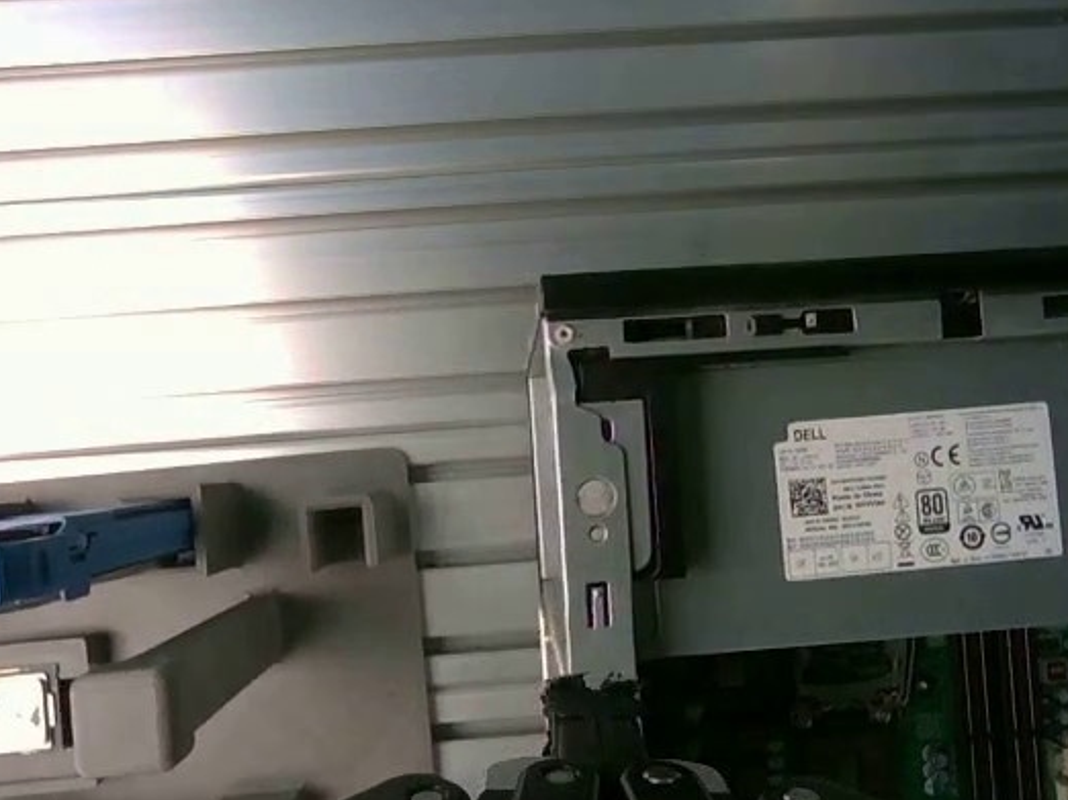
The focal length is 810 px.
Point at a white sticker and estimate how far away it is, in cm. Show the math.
Pixel: (927, 490)
Edge pixels: (780, 503), (1053, 479)
Size in the image = √((1053 - 780)² + (503 - 479)²) = 274 px
Physical size ≈ 7.6 cm
Depth = focal length · physical size / size in the image = 810 · 7.6 / 274 = 22.5 cm
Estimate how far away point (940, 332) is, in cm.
21.1
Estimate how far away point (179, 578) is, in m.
0.360
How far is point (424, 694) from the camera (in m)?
0.363
